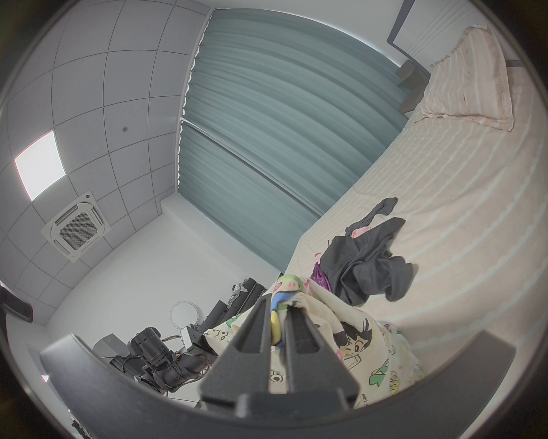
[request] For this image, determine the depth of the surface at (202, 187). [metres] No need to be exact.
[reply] About 2.5 m
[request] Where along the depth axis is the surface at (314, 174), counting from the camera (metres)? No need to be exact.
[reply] About 1.6 m
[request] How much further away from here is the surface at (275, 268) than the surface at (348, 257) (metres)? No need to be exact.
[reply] About 2.4 m
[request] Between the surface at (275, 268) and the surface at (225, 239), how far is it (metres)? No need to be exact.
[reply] About 1.1 m
